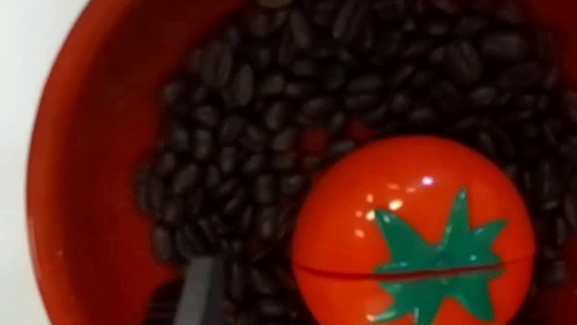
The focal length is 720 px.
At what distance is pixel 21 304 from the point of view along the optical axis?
240mm

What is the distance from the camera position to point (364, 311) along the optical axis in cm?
16.9

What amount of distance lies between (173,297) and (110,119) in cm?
5.7

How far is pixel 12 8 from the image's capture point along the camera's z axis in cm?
21.9

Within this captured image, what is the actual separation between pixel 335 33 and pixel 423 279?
0.07 metres

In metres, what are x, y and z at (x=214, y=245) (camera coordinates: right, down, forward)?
(-0.021, 0.024, 0.205)

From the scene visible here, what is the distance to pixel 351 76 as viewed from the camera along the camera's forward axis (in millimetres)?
189

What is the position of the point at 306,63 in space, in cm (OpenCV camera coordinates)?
(0.5, -2.5, 18.7)

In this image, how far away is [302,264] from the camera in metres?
0.18

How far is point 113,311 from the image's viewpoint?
193 millimetres

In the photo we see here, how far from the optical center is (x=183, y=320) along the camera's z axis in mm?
127

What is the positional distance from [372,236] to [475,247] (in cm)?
2.4

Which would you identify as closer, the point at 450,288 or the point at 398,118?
the point at 450,288

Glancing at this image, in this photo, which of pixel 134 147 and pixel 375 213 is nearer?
pixel 375 213

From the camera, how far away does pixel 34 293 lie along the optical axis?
23.8 centimetres

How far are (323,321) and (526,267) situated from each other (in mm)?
50

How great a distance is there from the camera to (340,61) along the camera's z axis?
0.19m

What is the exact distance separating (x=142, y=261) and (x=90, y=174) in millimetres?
34

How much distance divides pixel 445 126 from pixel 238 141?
0.06m

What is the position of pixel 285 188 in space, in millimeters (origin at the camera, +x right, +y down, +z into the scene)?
(-1, 7, 202)

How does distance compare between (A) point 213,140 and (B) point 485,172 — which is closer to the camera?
(B) point 485,172
